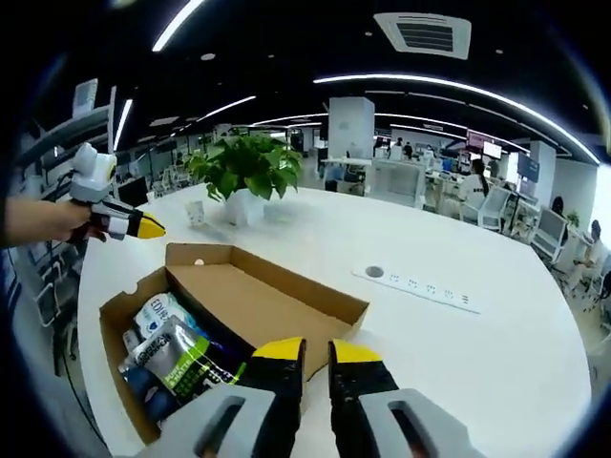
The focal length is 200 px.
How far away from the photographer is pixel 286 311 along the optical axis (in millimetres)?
272

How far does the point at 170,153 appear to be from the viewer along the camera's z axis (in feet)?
15.251

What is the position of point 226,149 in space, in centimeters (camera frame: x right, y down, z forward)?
(-23.4, -25.5, 45.7)

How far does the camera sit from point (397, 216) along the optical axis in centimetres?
73.5

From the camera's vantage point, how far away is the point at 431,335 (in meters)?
0.260

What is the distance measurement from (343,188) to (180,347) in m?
4.265

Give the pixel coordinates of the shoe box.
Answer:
[129, 378]

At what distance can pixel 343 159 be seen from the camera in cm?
364.8

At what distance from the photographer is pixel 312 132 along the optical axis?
17.888ft

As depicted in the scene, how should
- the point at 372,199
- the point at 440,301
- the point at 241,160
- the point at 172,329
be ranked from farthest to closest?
the point at 372,199 → the point at 241,160 → the point at 440,301 → the point at 172,329

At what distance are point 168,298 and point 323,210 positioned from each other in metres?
0.628

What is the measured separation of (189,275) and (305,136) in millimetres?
6246

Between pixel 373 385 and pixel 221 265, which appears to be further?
pixel 221 265

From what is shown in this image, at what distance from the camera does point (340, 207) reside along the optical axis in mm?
814

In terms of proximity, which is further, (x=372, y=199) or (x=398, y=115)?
(x=398, y=115)

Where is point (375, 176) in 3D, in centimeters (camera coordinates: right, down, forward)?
(57.0, -63.5, 175.2)

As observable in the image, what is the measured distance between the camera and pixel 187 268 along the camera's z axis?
29.6 cm

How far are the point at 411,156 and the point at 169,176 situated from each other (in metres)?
7.169
